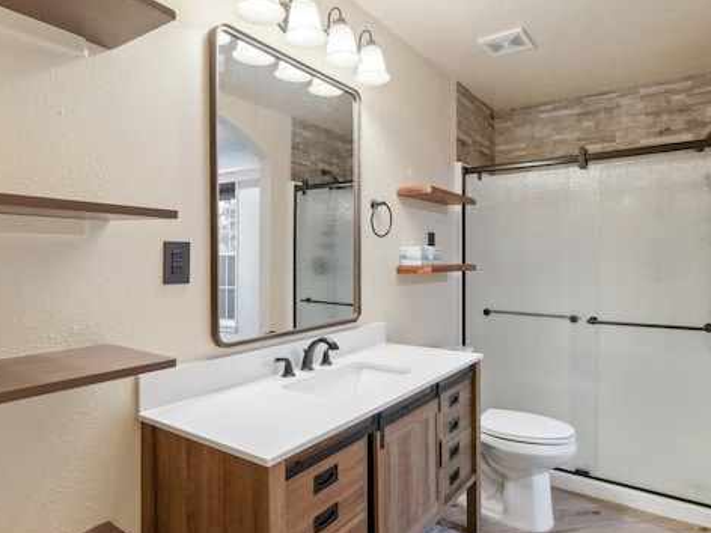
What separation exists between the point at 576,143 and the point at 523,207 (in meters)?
0.74

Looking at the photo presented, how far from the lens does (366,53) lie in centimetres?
186

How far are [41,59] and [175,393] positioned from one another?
89cm

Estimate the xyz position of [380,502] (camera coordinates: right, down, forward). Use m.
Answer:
(0.07, 0.68, 1.32)

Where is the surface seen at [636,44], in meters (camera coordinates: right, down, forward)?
(1.48, -1.17, 2.36)

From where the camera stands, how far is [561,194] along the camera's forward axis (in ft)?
8.81

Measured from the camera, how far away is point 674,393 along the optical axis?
92.8 inches

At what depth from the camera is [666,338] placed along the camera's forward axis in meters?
2.37

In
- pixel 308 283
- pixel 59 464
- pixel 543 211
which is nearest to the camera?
pixel 59 464

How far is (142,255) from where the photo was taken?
1264 mm

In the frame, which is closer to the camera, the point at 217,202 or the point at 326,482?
the point at 326,482

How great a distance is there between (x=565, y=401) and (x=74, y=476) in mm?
2493

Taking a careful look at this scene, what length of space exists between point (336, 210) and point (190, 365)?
0.90m

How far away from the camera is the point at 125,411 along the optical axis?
122 cm

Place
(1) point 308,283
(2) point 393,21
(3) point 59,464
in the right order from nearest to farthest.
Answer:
(3) point 59,464
(1) point 308,283
(2) point 393,21

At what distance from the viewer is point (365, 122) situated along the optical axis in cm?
210

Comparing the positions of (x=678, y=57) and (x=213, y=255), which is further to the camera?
(x=678, y=57)

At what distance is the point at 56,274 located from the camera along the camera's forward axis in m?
1.11

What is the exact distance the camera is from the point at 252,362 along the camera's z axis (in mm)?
1532

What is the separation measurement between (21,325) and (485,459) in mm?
2147

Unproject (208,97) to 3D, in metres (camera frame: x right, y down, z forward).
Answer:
(-0.45, -0.52, 1.43)

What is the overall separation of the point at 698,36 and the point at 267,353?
2.60 meters

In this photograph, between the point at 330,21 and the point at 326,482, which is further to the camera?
the point at 330,21
